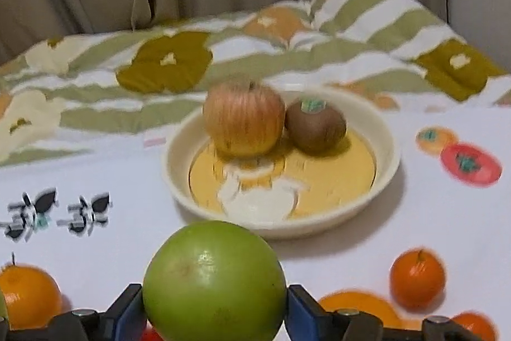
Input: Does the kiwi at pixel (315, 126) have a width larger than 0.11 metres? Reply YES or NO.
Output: NO
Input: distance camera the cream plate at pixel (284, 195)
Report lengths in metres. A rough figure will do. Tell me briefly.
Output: I'd say 0.33 metres.
